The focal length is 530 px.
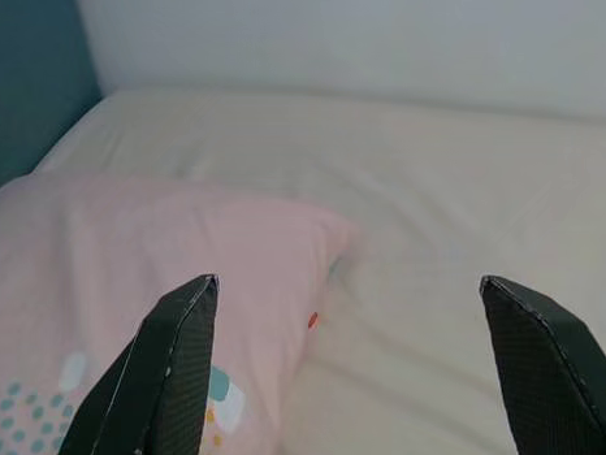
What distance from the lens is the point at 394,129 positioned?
2.639 feet

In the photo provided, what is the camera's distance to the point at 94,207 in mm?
475

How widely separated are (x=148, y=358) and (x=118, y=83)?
909 mm

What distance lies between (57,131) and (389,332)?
0.589 meters

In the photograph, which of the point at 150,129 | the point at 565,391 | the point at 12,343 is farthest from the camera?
the point at 150,129

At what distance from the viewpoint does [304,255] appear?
50.9 cm

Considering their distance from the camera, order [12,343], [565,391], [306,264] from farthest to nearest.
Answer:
[306,264]
[12,343]
[565,391]

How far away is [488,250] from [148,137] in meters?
0.498

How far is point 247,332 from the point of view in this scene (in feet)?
1.351

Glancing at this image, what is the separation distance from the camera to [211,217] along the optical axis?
1.606 ft

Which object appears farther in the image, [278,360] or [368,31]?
[368,31]

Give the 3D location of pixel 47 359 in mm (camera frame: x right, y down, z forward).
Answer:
(-166, 86, 345)

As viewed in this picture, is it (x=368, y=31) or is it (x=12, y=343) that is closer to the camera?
(x=12, y=343)

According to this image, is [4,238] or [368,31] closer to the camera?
[4,238]

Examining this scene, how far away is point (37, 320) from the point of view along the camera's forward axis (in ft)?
1.213

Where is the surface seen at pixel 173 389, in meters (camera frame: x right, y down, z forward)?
(-0.020, 0.025, 0.082)

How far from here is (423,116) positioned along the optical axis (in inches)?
32.68

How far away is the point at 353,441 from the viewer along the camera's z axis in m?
0.438

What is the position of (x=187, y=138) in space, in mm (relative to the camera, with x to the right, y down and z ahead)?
(-170, -131, 778)

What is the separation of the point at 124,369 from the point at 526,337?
68 millimetres

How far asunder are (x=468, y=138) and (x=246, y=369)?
0.553 meters

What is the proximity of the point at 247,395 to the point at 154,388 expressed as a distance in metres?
0.318

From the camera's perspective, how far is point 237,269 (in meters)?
0.451
